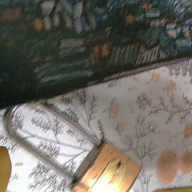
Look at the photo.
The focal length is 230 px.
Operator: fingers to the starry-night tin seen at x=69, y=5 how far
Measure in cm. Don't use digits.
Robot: six centimetres
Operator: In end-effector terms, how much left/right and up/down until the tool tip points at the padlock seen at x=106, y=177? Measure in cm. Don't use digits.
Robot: left: one centimetre / down: three centimetres
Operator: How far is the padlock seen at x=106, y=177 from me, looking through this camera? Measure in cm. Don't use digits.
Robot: twelve centimetres
